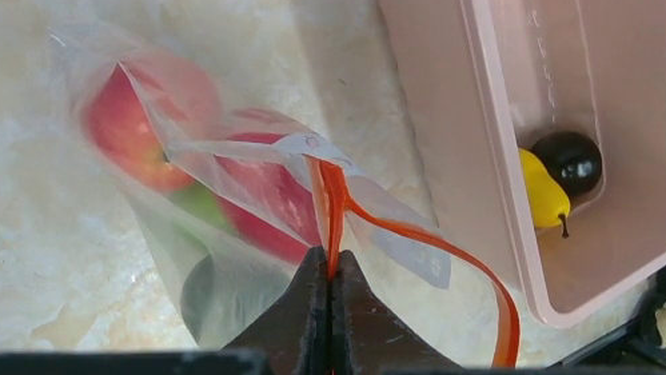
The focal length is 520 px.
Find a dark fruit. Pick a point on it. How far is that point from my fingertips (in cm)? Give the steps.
Where the fingertips would meet: at (333, 264), depth ≈ 14.9 cm
Dark fruit: at (570, 156), depth ≈ 47.0 cm
Ahead = object depth − fingertip depth = 47.0 − 14.9 = 32.1 cm
Right of the fingertips ≈ 21.7 cm
Down from the fingertips ≈ -5.6 cm
Straight-line distance = √(ahead² + right² + down²) = √(32.1² + 21.7² + (-5.6)²) = 39.1 cm
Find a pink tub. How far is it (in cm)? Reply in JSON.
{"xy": [561, 10], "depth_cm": 47.3}
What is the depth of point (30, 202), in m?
0.346
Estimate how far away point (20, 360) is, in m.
0.034
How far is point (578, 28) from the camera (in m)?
0.467
